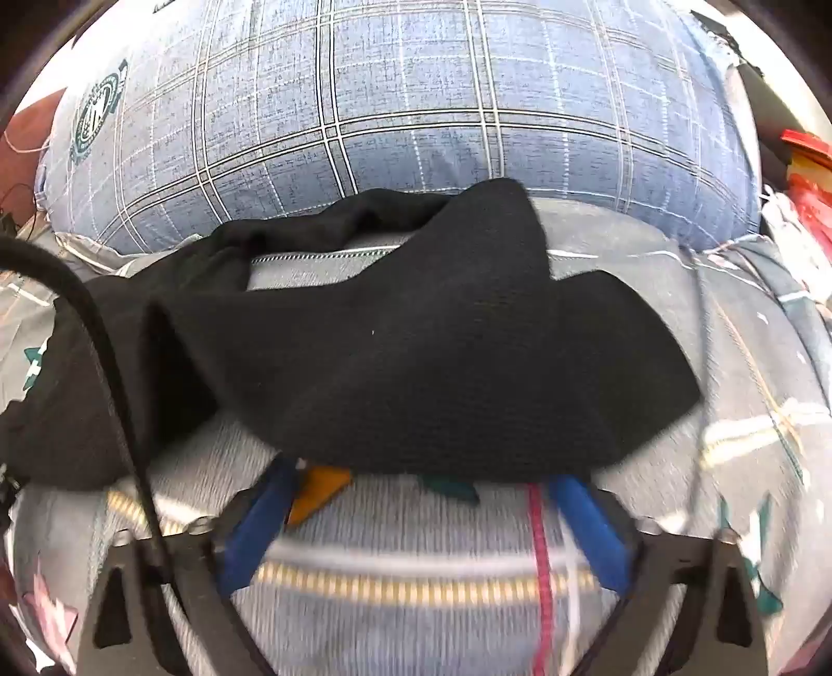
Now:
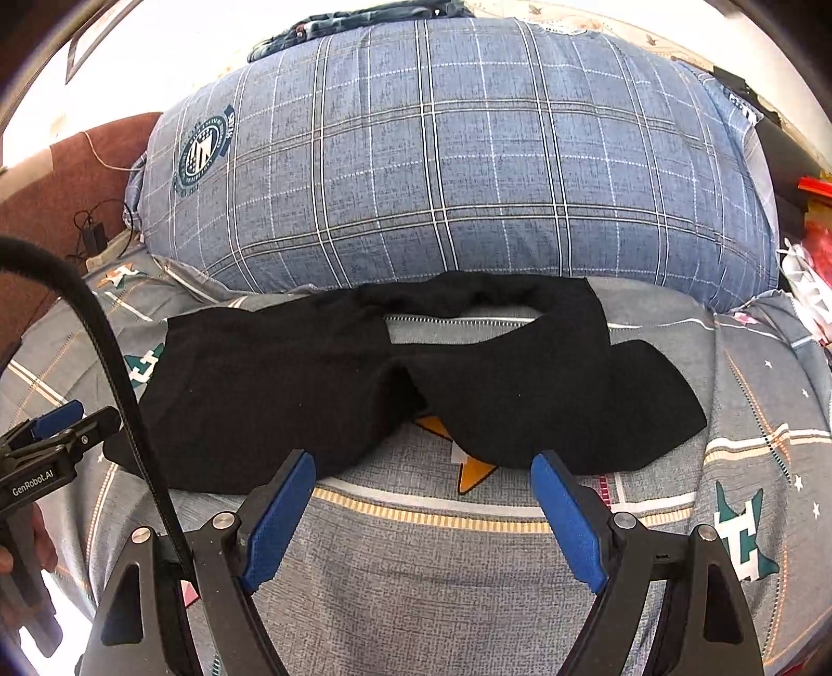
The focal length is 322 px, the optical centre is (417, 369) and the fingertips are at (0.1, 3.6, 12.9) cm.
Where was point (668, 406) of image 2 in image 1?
[646, 370]
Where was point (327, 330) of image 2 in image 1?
[182, 284]
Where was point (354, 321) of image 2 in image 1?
[207, 269]
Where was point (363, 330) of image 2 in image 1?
[215, 279]
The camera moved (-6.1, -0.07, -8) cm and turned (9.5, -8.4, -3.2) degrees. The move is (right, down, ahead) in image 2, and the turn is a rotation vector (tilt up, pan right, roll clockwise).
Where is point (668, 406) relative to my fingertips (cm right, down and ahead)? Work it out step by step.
Match in image 1: (646, 370)
Lens distortion: too large to triangulate
Depth by eye: about 18.9 cm
Right of the camera: about 19.0 cm
Down from the camera: about 2.8 cm
Offset = (right, down, depth) - fingertips = (19.0, 2.8, 18.9) - (0.1, 3.6, 12.9) = (18.9, -0.8, 6.0) cm
Is that point where the fingertips would close? no
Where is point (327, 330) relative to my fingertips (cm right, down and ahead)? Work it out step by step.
Match in image 1: (182, 284)
Lens distortion: too large to triangulate
Depth by eye: about 29.5 cm
Right of the camera: about -8.5 cm
Down from the camera: about -3.6 cm
Offset = (right, down, depth) - fingertips = (-8.5, -3.6, 29.5) - (0.1, 3.6, 12.9) = (-8.6, -7.2, 16.6) cm
Is that point where the fingertips would close? no
